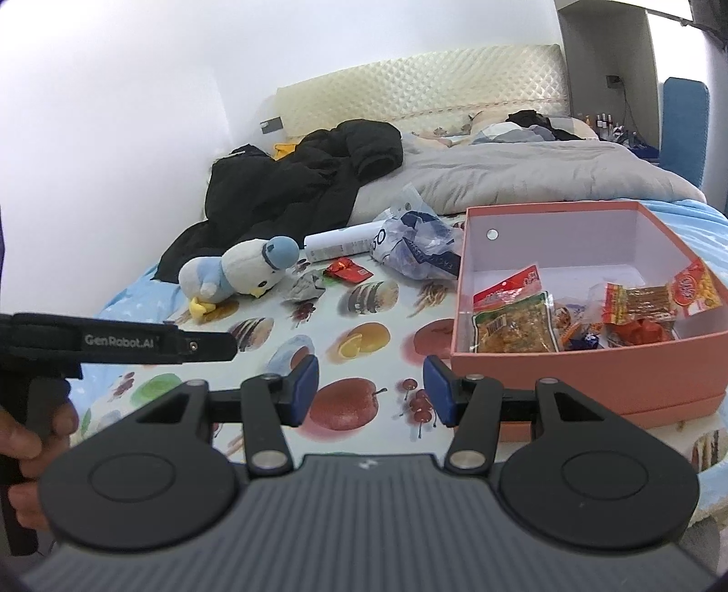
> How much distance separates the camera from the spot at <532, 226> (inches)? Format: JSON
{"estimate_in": 19.7}
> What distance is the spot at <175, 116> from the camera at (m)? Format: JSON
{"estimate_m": 1.631}
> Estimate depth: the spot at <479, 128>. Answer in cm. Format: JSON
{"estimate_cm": 158.1}
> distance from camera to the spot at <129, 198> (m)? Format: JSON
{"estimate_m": 1.342}
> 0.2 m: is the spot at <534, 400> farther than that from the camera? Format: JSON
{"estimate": false}
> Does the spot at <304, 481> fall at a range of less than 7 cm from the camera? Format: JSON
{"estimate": true}
